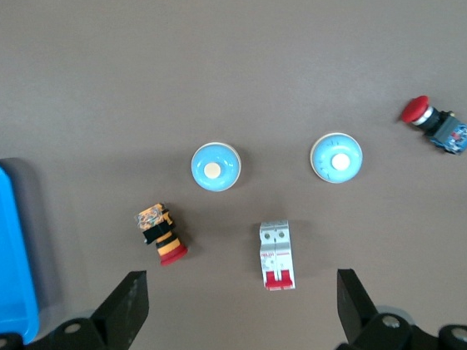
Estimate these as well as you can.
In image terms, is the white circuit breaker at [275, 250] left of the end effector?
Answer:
no
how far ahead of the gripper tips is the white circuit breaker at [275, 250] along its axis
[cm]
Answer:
Looks like 20.4 cm.
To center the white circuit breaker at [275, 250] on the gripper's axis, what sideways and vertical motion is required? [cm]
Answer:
Move 2.7 cm to the right and 7.2 cm down.
